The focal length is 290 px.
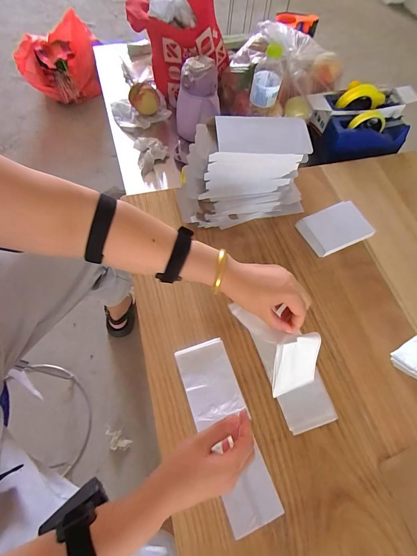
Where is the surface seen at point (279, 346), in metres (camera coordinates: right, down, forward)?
(0.103, 0.099, 0.421)

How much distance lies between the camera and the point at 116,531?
287 millimetres

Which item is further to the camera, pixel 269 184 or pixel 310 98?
pixel 310 98

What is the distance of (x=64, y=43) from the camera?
1.69 meters

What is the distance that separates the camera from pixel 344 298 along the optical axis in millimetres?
557

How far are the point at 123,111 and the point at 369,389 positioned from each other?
0.93 m

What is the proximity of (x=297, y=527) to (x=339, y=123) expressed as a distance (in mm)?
847

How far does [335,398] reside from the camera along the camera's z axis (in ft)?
1.57

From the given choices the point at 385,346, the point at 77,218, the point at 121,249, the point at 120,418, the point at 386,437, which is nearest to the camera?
the point at 77,218

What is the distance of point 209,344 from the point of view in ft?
1.62

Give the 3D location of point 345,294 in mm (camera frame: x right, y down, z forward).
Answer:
(262, 32, 561)

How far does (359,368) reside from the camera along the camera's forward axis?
1.667 feet

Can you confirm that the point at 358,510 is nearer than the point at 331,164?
Yes

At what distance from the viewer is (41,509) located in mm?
387

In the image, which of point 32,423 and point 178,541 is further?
point 32,423

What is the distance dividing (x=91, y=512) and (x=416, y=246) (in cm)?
73.1

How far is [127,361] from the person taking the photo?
987 mm

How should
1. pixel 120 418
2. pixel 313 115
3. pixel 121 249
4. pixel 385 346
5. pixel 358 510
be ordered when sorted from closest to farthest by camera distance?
pixel 121 249 < pixel 358 510 < pixel 385 346 < pixel 313 115 < pixel 120 418

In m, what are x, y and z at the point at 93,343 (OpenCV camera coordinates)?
(-0.393, 0.224, 1.001)

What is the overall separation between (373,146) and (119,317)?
87.7 centimetres

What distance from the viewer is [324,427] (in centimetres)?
45.7

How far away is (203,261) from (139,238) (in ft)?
0.29

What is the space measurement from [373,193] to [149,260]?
1.912 ft
